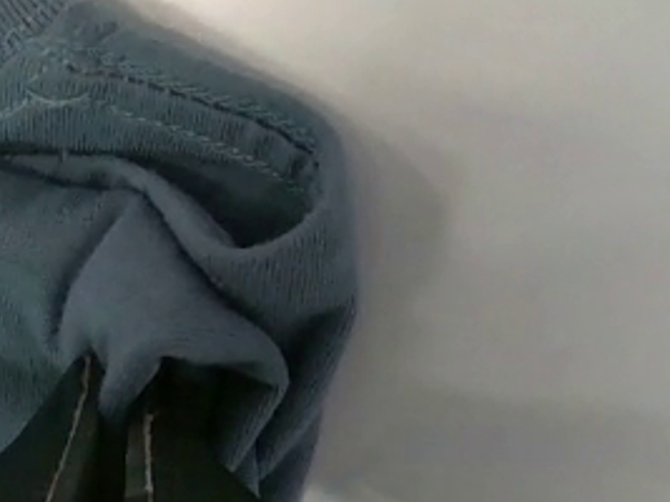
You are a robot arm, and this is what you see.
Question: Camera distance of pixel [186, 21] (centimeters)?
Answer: 12.8cm

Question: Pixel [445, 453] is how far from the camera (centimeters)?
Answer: 13.7cm

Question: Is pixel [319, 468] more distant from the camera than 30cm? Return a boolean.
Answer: false

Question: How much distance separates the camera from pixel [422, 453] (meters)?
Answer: 0.138m

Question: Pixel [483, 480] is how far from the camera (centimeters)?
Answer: 13.6cm

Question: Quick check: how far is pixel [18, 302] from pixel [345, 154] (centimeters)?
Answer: 5.1cm

